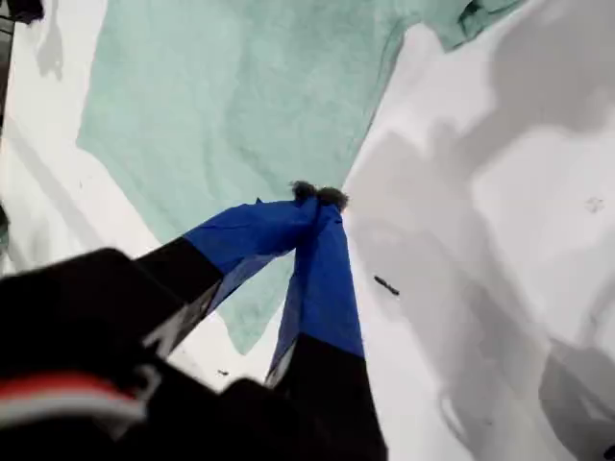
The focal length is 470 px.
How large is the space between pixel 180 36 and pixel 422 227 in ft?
0.747

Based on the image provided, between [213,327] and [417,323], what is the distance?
17.3 centimetres

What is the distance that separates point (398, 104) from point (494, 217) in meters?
0.075

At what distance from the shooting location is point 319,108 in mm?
276

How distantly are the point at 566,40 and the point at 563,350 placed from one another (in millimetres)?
131

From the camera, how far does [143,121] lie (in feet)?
1.273

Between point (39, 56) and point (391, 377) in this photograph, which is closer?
point (391, 377)

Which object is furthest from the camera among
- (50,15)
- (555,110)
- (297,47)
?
(50,15)

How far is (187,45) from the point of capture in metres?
0.339

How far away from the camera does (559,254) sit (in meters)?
0.206

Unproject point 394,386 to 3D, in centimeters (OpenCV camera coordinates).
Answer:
(5.1, 8.9, 26.9)

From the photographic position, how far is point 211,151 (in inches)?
13.30

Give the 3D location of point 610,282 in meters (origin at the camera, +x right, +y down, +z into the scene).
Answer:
(0.126, 0.021, 0.196)

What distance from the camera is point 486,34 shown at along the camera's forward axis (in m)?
0.210

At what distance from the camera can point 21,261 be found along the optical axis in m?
0.576

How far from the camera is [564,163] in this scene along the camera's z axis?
20.0cm

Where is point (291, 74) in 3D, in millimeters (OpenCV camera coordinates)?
(-8, -94, 283)

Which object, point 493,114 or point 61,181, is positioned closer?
point 493,114

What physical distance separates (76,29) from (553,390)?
469 mm

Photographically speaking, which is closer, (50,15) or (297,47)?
(297,47)

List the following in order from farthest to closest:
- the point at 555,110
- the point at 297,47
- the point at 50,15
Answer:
the point at 50,15 → the point at 297,47 → the point at 555,110

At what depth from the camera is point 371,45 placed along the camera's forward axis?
0.248 meters
